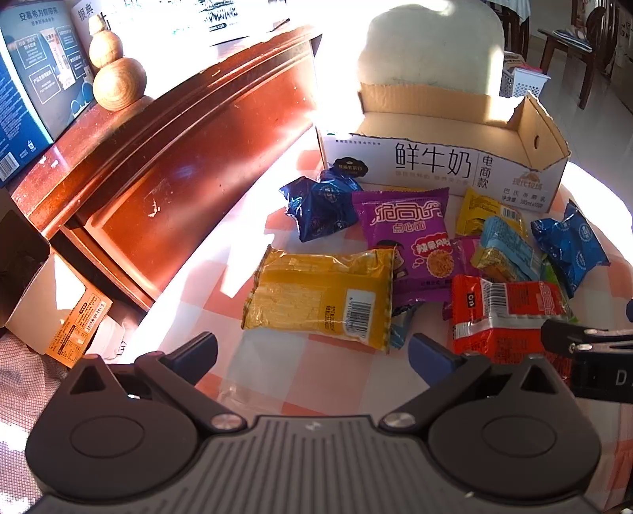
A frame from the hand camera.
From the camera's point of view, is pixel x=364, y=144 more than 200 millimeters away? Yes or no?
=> yes
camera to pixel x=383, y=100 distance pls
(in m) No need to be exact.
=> 0.42 meters
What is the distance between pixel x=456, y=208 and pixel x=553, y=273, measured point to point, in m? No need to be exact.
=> 0.13 meters
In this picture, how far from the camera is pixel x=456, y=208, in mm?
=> 290 millimeters
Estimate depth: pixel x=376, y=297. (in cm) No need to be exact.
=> 20 centimeters
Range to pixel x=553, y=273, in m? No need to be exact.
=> 0.21 meters
